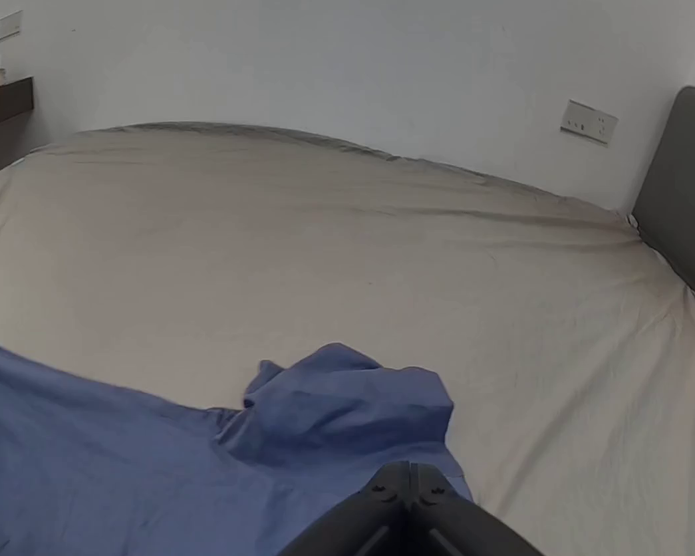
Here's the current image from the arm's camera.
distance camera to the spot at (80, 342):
36.9 centimeters.
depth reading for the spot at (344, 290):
49.7 centimeters.
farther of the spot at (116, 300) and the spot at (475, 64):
The spot at (475, 64).
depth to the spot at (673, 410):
34.9 centimeters.
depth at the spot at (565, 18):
79.3 centimeters.
